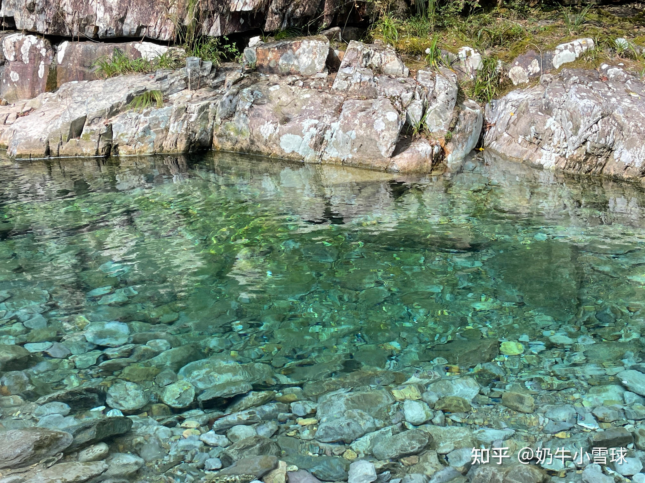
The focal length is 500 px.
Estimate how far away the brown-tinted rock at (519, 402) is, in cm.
248.2
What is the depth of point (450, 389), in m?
2.586
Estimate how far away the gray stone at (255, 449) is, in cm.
220.1
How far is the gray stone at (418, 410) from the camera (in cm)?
243.6
